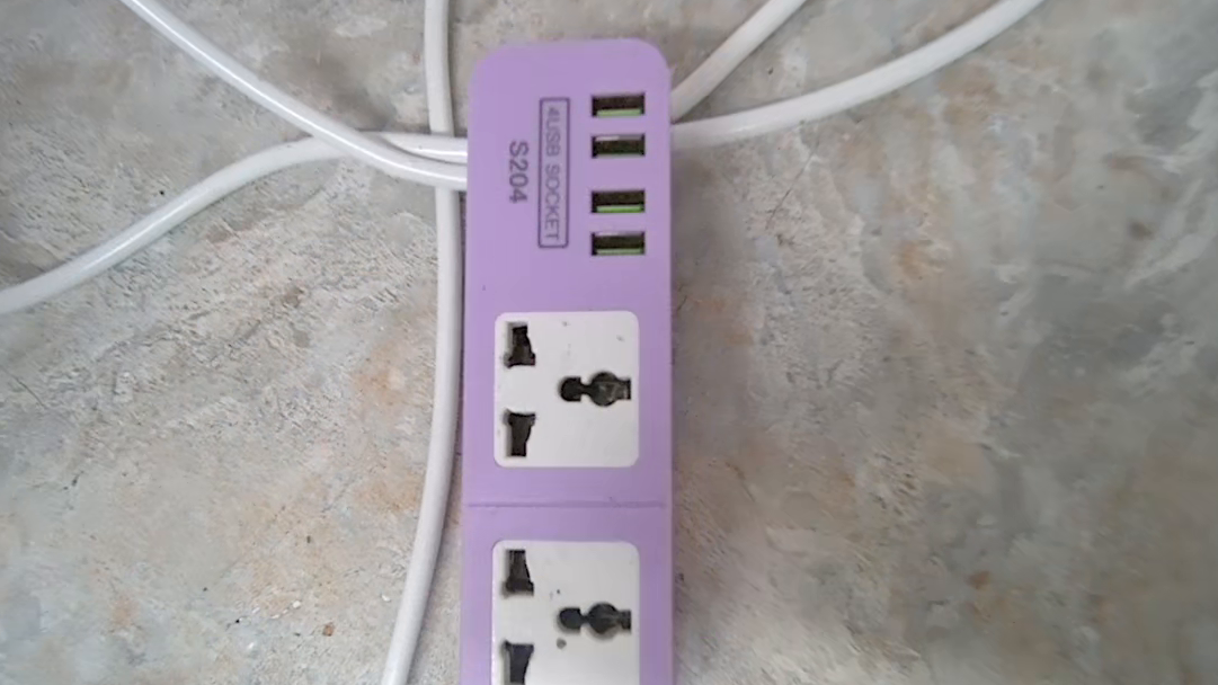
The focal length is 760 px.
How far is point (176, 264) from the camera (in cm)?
24.7
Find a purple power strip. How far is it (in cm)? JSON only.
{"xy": [567, 656], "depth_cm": 17.3}
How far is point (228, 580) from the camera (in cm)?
22.7
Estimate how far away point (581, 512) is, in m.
0.176
